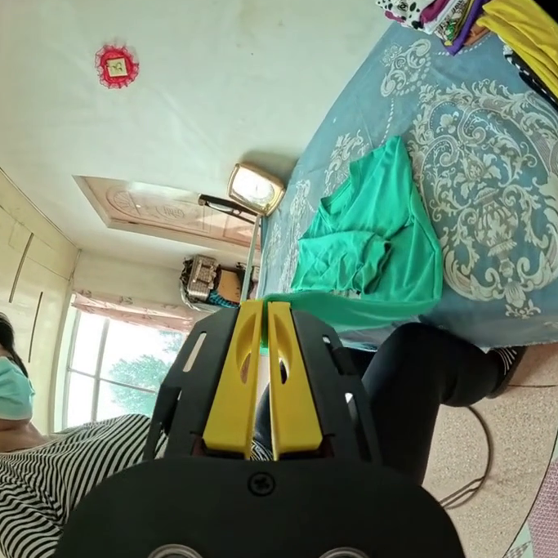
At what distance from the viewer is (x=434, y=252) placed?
0.34 m

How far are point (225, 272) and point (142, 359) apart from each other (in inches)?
87.79

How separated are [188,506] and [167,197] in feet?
8.15

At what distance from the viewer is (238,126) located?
1201 millimetres

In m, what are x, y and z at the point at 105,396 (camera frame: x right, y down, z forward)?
(-3.211, 2.101, 3.085)

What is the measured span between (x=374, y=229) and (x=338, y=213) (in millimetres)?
237

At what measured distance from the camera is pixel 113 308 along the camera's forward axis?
330.1 cm

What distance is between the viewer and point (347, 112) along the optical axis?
819 mm

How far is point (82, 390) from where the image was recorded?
296.7 centimetres

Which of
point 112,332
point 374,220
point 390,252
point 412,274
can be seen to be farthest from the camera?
point 112,332

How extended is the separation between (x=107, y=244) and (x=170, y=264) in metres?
1.13

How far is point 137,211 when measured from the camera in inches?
92.89

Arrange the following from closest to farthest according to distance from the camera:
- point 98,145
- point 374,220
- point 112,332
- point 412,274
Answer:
point 412,274 < point 374,220 < point 98,145 < point 112,332

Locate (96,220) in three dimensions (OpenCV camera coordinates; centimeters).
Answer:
(-235.4, -84.8, 237.5)

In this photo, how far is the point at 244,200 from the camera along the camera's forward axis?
1775 millimetres

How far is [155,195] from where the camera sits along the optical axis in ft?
6.74

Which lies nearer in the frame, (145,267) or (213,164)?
(213,164)

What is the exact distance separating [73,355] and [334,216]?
4.96 m

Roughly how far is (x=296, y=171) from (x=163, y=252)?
259.1 cm

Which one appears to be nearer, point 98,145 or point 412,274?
point 412,274

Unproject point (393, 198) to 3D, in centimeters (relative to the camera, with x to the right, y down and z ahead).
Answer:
(26.1, -18.8, 47.6)

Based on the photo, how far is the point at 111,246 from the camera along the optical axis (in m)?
3.10

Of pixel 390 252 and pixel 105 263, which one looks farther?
pixel 105 263
